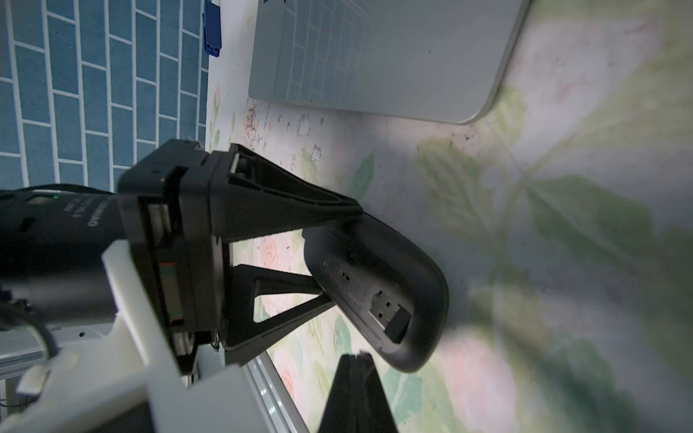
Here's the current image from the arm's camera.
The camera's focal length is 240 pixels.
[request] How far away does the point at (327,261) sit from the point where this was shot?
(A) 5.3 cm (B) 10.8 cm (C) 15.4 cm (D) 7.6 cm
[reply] C
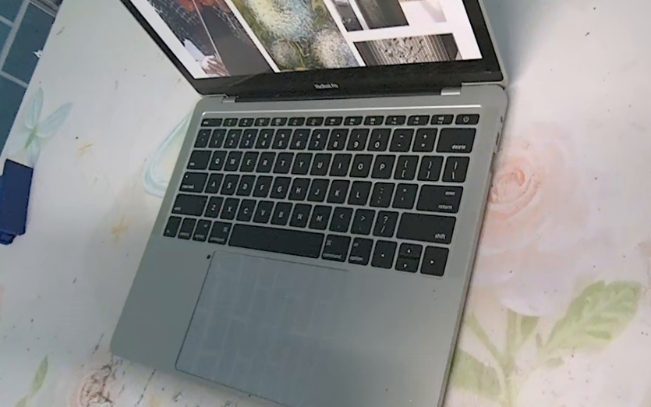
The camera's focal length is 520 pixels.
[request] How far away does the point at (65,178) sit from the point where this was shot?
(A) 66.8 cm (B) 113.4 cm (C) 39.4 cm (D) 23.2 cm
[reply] A
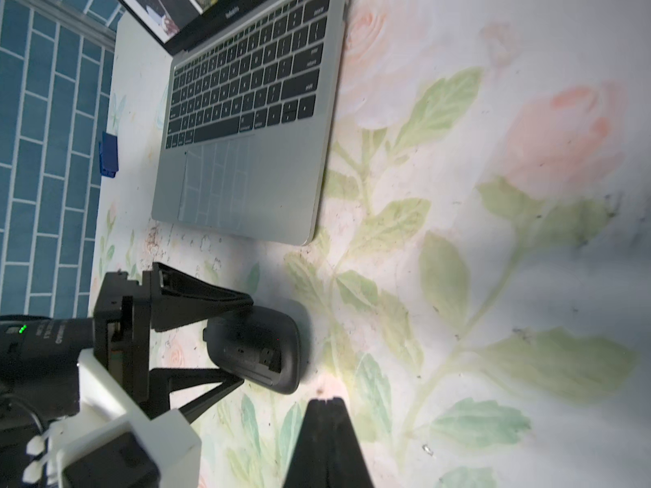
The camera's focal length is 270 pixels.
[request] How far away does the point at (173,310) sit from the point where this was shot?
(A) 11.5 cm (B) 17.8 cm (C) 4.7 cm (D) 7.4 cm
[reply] B
